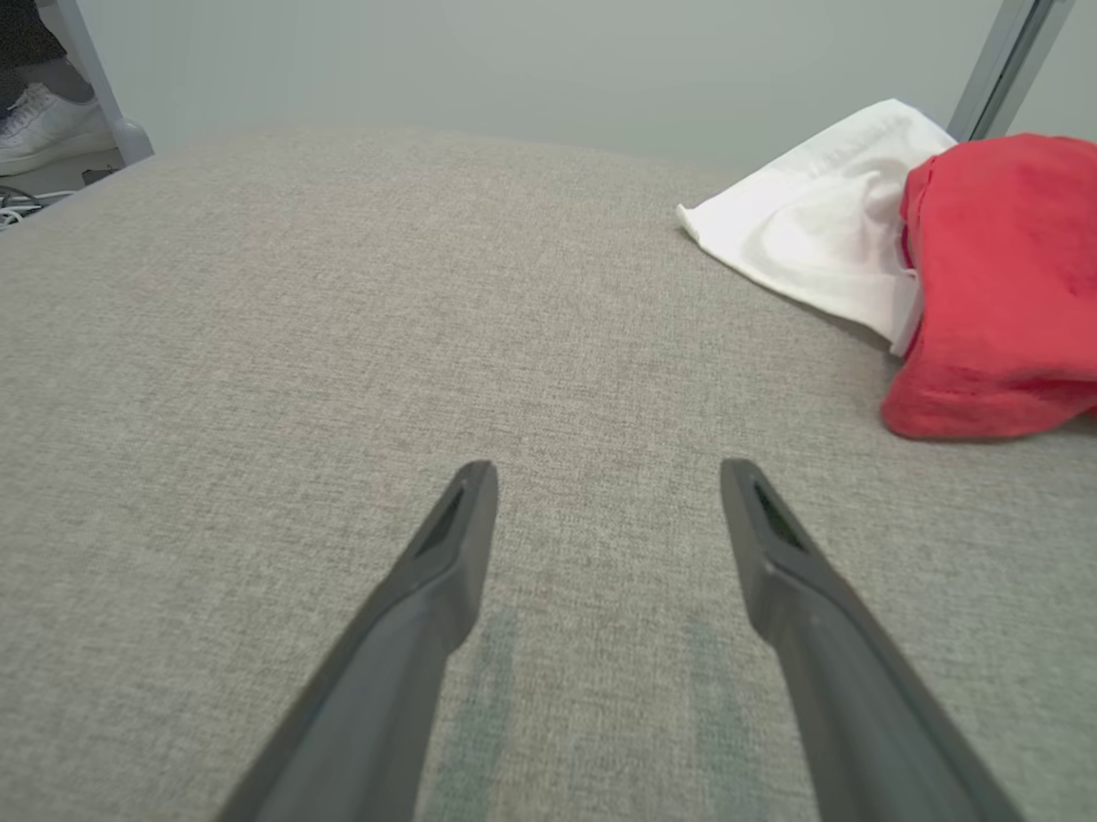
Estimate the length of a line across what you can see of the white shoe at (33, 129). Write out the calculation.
True span ≈ 13.4 cm
Opposite edges: (23, 93), (43, 164)
Span in the image = sqrt((43 - 23)^2 + (164 - 93)^2) = 74 px
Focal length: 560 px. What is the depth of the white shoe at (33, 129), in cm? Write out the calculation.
Distance = focal length * true span / span in the image = 560 * 13.4 / 74 = 101.4 cm
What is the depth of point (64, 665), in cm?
11.9
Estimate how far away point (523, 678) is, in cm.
12.6
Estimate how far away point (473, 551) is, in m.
0.087
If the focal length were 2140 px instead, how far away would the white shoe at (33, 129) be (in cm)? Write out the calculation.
Distance = focal length * true span / span in the image = 2140 * 13.4 / 74 = 387.5 cm
